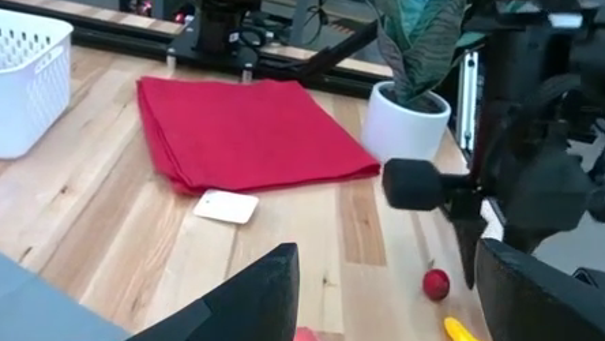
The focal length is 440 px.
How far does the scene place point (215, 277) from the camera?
1.101 ft

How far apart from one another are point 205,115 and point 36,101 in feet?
0.546

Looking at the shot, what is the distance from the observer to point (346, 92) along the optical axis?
68.3cm

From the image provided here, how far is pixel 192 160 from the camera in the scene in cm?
44.3

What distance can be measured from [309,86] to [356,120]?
0.105 metres

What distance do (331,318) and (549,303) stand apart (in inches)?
10.42

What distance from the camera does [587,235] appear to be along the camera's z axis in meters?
2.041

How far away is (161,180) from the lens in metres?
0.424

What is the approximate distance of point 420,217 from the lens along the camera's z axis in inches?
17.57

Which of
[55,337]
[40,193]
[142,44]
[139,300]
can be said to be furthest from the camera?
[142,44]

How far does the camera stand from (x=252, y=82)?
2.153 ft

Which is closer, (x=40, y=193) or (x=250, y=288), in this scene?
(x=250, y=288)

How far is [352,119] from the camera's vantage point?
0.618m

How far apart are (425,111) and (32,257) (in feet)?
1.374

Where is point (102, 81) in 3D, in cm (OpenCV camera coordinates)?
(-24.5, -11.0, 57.4)

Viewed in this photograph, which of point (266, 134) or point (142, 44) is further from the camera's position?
point (142, 44)

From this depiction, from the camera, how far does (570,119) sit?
0.283 metres

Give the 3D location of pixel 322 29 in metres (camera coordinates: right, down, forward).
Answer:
(0.146, -0.984, 3.111)

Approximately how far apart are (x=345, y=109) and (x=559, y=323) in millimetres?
586

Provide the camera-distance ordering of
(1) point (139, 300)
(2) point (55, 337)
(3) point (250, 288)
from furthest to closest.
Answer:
(1) point (139, 300) → (2) point (55, 337) → (3) point (250, 288)

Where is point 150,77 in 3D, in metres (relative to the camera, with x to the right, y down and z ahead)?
(-0.200, -0.124, 0.611)

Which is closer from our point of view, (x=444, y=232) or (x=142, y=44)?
(x=444, y=232)

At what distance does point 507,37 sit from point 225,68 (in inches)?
17.35
